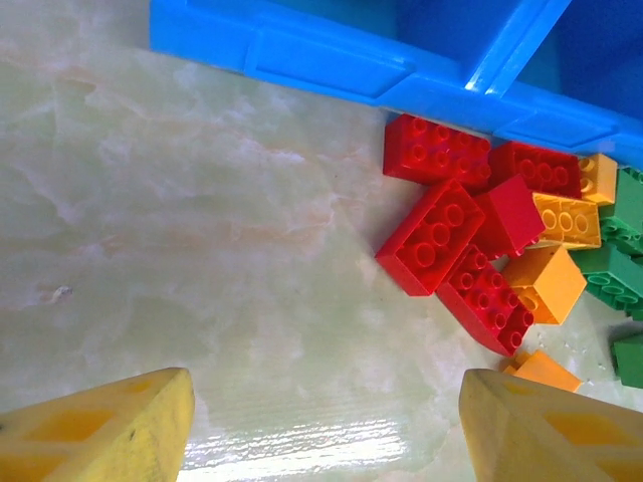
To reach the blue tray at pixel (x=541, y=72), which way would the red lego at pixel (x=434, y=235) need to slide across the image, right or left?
Right
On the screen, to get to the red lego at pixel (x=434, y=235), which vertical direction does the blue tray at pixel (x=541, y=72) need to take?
Down
